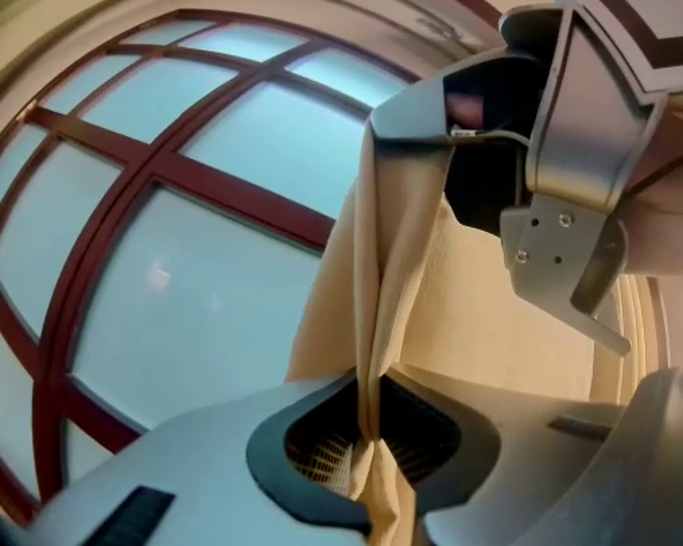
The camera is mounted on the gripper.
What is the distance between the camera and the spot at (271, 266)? 185 mm
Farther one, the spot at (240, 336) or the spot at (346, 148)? The spot at (346, 148)
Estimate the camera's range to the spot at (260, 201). 197 mm
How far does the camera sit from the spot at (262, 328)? 169 mm
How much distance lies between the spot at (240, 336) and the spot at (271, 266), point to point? 67 mm
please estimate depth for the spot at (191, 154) 190 mm
